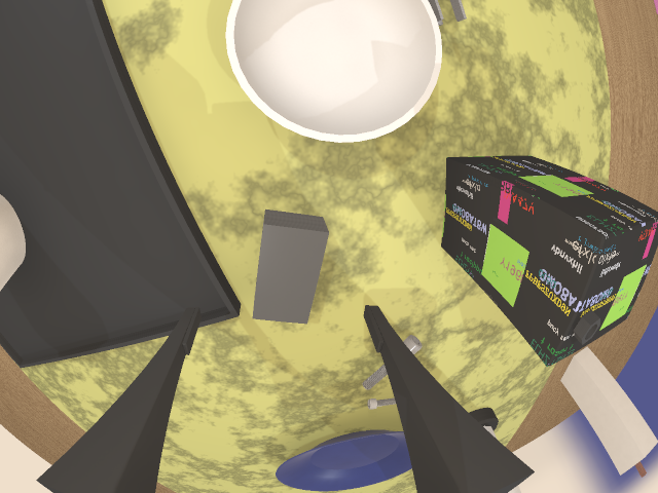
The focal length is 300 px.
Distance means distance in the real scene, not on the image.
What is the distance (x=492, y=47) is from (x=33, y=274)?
31.7 cm

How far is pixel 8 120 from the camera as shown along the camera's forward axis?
82 millimetres

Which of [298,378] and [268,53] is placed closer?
[268,53]

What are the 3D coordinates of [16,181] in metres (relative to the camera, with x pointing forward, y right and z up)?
(0.099, -0.181, 0.040)

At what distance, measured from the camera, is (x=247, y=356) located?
7.23 inches

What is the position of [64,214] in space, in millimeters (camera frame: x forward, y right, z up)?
(116, -146, 19)

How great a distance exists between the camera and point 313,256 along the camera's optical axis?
0.440ft

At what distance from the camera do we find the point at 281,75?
0.356 feet

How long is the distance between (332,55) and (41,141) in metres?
0.157

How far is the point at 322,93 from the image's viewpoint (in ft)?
0.381

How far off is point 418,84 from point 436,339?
0.566 feet

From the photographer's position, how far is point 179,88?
4.21 inches

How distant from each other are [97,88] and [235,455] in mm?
349

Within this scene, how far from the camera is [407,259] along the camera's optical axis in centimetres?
16.7

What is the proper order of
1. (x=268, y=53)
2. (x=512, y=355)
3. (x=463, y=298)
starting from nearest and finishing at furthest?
(x=268, y=53), (x=463, y=298), (x=512, y=355)

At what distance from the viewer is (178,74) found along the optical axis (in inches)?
4.08

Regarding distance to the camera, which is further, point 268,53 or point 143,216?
point 143,216
